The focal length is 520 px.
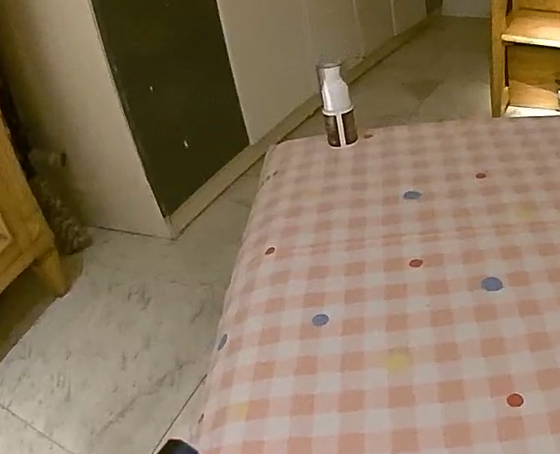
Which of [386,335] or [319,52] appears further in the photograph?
[319,52]

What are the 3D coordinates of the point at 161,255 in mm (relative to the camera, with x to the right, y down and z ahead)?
(-298, 62, 1284)

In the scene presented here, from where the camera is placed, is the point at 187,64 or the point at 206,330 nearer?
the point at 206,330

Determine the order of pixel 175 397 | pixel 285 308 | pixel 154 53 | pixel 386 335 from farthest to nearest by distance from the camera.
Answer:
pixel 154 53
pixel 175 397
pixel 285 308
pixel 386 335

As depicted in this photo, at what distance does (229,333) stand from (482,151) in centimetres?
30.8

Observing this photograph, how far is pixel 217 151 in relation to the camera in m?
1.411

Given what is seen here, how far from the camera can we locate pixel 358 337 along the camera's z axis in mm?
329

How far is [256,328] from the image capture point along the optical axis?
36.4 cm

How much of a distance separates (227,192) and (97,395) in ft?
2.278

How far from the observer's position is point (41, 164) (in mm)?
1328

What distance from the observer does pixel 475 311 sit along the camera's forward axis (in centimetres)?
32.1

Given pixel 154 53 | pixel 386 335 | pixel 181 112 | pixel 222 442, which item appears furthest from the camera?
pixel 181 112

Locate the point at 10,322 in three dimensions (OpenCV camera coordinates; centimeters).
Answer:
(-71.6, 21.2, 122.5)

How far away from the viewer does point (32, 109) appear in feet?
4.226

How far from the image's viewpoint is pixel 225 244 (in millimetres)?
1248

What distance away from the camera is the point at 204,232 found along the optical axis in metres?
1.315

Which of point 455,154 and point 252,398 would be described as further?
point 455,154

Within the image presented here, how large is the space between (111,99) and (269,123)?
578 millimetres

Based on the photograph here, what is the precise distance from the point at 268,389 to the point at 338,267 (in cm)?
11.9

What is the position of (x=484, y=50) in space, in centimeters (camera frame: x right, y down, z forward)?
(84.6, -80.1, 208.0)

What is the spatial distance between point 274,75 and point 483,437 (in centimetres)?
144.4

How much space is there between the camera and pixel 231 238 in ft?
4.147

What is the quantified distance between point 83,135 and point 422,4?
188.8 cm
